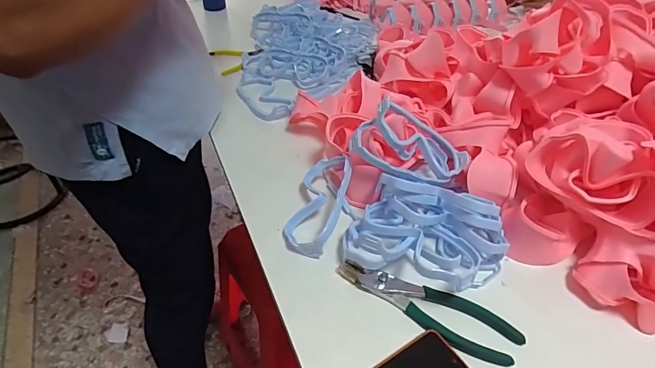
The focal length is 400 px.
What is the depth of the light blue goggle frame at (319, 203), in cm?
52.5
